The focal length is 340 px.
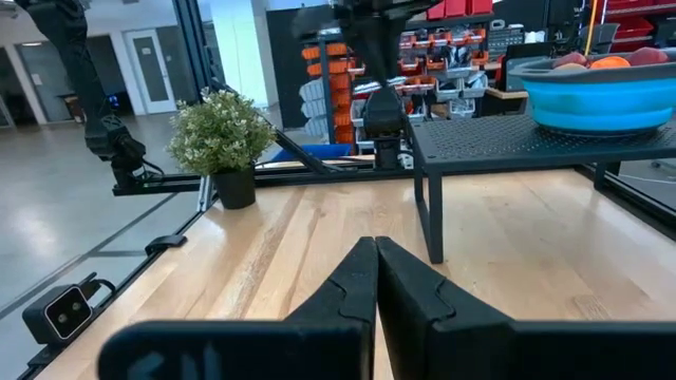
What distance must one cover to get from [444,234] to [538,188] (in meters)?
0.248

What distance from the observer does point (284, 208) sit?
63.9 cm

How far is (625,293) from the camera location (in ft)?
1.153

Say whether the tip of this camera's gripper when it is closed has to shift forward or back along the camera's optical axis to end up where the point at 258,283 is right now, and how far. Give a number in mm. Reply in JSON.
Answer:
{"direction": "forward", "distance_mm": 323}

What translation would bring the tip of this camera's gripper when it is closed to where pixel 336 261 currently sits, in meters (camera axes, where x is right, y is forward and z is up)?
(-0.015, 0.353, -0.076)

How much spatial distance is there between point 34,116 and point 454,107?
5803 mm

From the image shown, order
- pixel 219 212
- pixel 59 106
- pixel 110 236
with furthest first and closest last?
pixel 59 106, pixel 110 236, pixel 219 212

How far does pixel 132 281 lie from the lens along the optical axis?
1.518 feet

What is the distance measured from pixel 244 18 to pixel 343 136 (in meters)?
2.762

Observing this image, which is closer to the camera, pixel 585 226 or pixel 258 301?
pixel 258 301

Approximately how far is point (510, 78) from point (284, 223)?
6.693ft

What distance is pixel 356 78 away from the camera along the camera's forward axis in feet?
7.951

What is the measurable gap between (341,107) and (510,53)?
1.237 m

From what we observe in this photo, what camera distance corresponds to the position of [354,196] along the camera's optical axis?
0.659 metres

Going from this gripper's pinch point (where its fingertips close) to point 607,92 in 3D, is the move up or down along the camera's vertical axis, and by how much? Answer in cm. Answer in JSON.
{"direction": "up", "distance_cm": 12.4}

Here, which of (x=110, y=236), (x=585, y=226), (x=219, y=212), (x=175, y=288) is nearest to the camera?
(x=175, y=288)

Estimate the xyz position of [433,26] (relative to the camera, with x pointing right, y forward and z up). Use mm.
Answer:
(579, 2082, 1011)

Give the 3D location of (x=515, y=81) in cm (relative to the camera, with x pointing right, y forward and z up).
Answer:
(109.2, 209.2, 67.8)

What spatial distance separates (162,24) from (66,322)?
4981mm

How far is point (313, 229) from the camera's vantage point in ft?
1.812

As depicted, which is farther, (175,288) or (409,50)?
(409,50)

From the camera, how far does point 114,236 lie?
251.0 centimetres

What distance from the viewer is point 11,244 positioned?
254.9 cm

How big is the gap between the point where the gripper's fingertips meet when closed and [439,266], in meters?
0.346

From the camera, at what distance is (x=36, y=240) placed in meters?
2.588

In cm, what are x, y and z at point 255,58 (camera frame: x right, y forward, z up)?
(-115.3, 463.7, 181.4)

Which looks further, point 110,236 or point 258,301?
point 110,236
